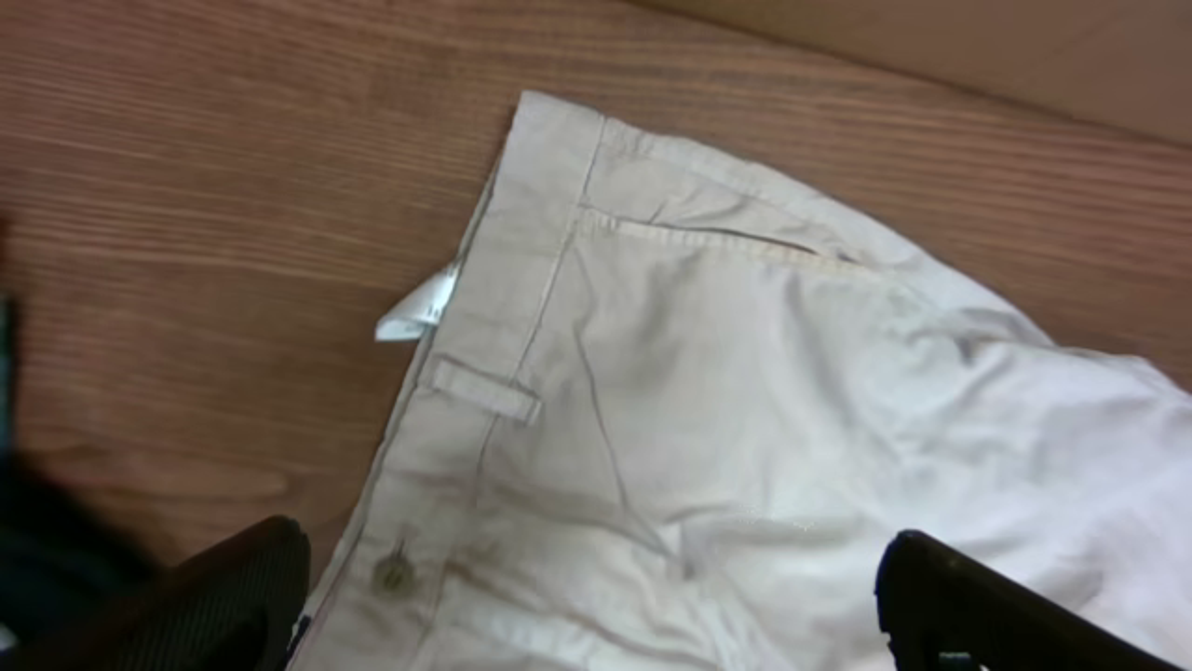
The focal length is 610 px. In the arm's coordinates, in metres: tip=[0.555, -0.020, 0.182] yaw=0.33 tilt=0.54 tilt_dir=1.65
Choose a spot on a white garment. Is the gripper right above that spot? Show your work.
White garment: at (721, 392)
Spot straight below the gripper: (535, 435)
Gap right in the picture ~ 0.091 m
Gap up in the picture ~ 0.021 m
Picture right, in the arm's axes = (cos(yaw), sin(yaw)) = (cos(0.33), sin(0.33)) = (0.946, 0.324)
Picture up, in the arm's axes = (-sin(yaw), cos(yaw)) = (-0.324, 0.946)
Move = gap right * picture right + gap up * picture up = 0.091 * (0.946, 0.324) + 0.021 * (-0.324, 0.946) = (0.079, 0.049) m
Goal = tip + move = (0.555, -0.020) + (0.079, 0.049) = (0.634, 0.029) m
Length of the move = sqrt(0.079**2 + 0.049**2) = 0.093 m
Lined up (within 0.02 m)? 0.093 >= 0.02, so no
